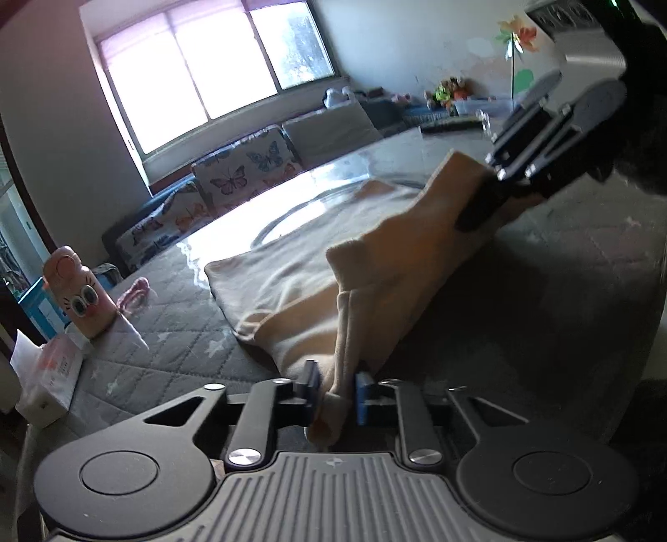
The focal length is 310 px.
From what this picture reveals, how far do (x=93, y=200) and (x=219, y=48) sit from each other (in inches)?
71.88

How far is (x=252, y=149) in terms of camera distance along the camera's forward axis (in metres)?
1.736

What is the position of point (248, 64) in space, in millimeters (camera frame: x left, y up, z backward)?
(828, 2148, -2251)

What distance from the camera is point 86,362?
1.119 feet

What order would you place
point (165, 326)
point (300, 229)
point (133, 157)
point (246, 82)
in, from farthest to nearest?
point (246, 82)
point (133, 157)
point (300, 229)
point (165, 326)

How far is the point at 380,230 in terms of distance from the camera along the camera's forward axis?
181mm

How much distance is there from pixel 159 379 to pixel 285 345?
0.154 metres

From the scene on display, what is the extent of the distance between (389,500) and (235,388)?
198 millimetres

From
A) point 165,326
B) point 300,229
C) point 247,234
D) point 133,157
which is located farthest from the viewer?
point 133,157

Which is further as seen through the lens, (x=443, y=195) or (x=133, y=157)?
(x=133, y=157)

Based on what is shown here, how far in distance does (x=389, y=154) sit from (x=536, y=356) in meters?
0.572

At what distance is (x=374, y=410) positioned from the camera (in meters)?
0.102

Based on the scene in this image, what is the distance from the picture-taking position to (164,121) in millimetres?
2135

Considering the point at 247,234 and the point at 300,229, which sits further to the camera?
the point at 247,234

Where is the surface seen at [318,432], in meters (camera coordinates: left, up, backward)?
(0.009, -0.070, -0.143)

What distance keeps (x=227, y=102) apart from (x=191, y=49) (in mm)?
697

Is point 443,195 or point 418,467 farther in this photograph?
point 443,195

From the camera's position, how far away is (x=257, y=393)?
0.313 feet

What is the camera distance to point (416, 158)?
0.539 meters

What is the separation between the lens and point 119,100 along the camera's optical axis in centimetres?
182.0

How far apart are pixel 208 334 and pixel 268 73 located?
9.943 ft

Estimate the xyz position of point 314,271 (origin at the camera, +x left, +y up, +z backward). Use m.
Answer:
(0.022, 0.022, -0.316)

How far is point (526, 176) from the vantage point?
0.146 meters
